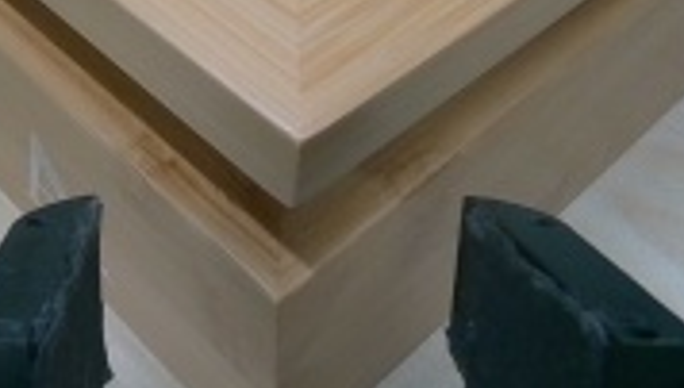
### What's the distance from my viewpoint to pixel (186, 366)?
16.5 centimeters

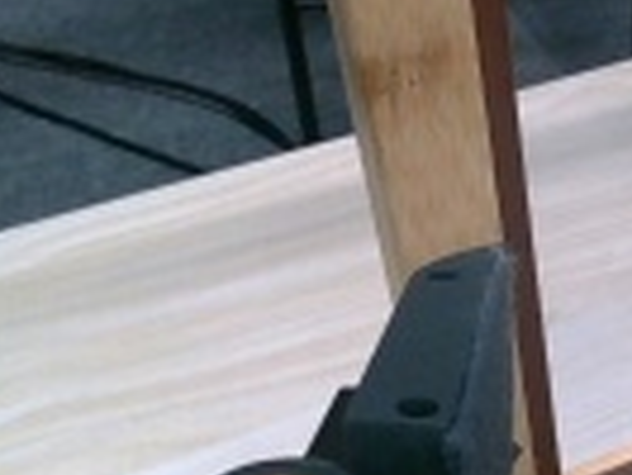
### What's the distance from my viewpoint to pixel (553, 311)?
18.6 centimeters

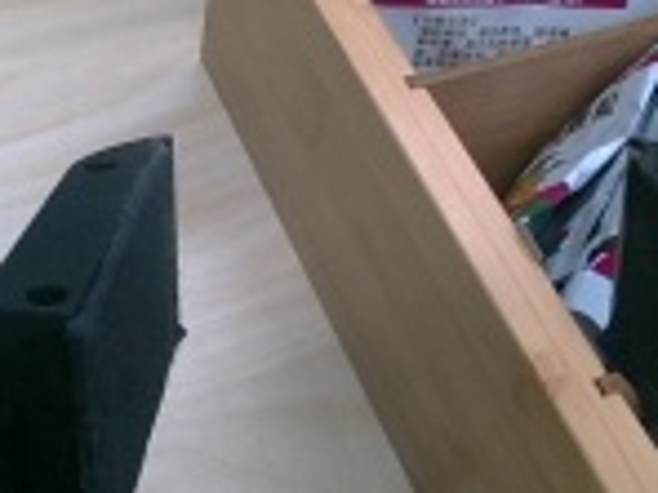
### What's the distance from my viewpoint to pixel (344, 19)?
20.0 centimeters

